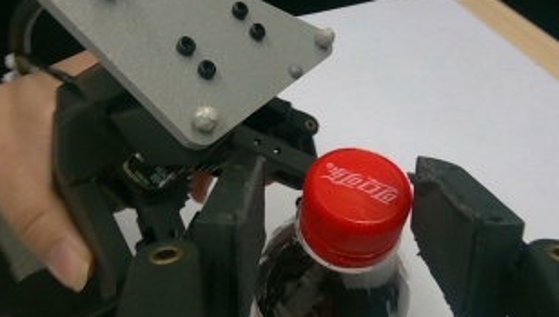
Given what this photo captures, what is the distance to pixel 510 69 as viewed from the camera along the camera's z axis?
0.451m

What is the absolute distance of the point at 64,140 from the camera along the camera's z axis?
123mm

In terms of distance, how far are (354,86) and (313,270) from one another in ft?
1.093

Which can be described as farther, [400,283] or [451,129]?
[451,129]

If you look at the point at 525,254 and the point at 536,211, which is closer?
the point at 525,254

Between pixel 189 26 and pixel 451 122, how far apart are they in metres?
0.355

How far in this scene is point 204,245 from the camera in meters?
0.071

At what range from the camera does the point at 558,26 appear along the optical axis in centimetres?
144.4

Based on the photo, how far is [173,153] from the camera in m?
0.130

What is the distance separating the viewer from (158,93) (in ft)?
0.305

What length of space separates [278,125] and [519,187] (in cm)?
27.3

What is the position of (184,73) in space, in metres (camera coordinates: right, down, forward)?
(-0.023, -0.021, 0.097)

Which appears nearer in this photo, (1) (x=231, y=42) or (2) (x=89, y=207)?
(1) (x=231, y=42)

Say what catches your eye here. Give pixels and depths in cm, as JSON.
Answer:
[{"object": "red cap", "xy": [354, 207], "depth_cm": 10.8}]

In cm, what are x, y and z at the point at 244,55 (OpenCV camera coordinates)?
(-0.9, -2.7, 10.6)

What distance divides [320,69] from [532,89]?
241 mm

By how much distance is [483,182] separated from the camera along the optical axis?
0.345 meters

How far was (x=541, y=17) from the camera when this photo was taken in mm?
1440
